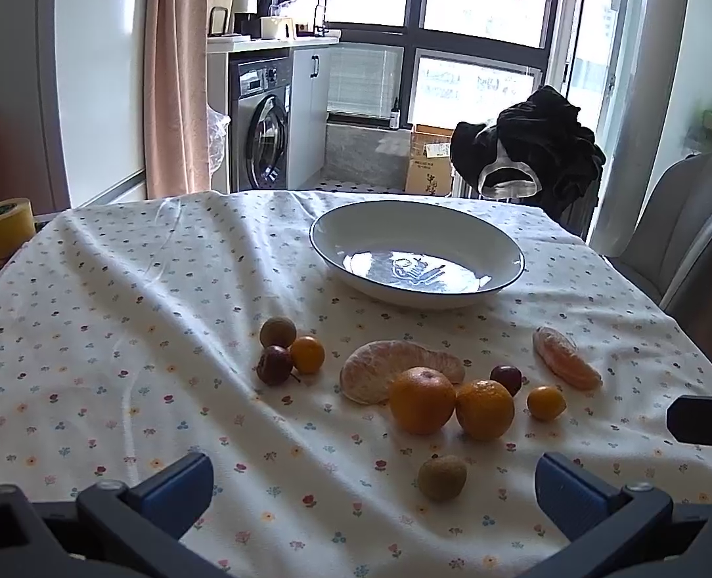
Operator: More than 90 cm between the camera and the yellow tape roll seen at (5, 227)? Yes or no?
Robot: no
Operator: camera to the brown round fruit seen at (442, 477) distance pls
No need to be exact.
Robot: 26 cm
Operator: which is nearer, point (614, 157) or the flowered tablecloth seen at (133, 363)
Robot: the flowered tablecloth seen at (133, 363)
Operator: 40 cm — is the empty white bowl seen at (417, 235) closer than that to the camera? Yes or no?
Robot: no
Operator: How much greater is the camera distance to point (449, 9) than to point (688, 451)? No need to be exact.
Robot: 225 cm
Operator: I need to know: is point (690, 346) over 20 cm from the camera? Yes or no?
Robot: yes
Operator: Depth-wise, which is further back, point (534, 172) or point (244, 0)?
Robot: point (244, 0)
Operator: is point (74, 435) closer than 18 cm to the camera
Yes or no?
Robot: no
